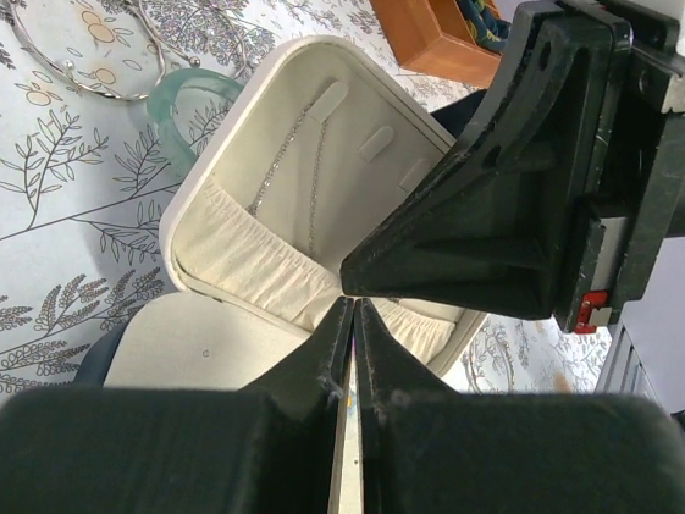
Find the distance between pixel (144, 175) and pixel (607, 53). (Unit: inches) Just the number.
7.1
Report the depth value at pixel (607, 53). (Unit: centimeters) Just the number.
11.7
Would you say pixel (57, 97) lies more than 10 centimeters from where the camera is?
yes
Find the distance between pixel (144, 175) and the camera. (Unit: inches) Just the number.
8.3
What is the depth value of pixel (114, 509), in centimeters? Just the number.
3.1
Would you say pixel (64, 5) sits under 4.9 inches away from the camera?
no
